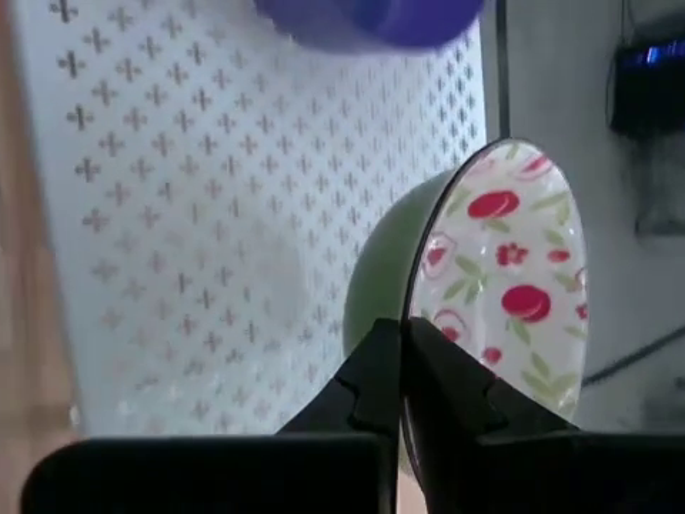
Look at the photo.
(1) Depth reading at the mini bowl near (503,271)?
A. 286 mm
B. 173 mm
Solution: B.
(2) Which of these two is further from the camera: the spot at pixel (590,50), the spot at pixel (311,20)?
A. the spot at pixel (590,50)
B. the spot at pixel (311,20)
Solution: A.
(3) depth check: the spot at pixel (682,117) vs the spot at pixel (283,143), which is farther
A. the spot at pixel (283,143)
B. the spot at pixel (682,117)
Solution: B.
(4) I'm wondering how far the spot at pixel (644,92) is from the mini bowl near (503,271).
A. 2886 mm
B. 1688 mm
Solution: A.
